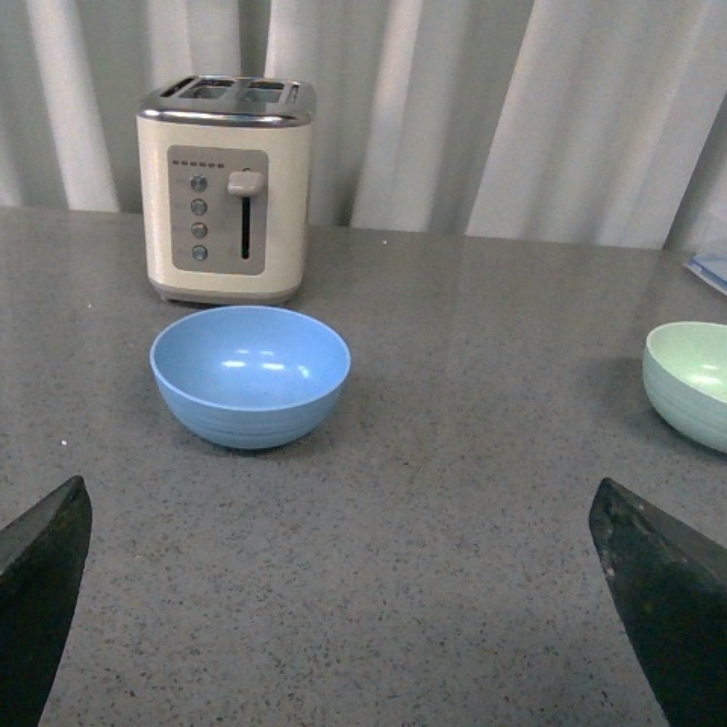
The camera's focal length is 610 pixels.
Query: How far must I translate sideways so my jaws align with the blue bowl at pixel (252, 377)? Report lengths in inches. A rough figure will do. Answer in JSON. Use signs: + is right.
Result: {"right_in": -1}
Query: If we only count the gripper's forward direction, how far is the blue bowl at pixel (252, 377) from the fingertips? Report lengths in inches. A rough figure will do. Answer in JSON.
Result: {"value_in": 13}
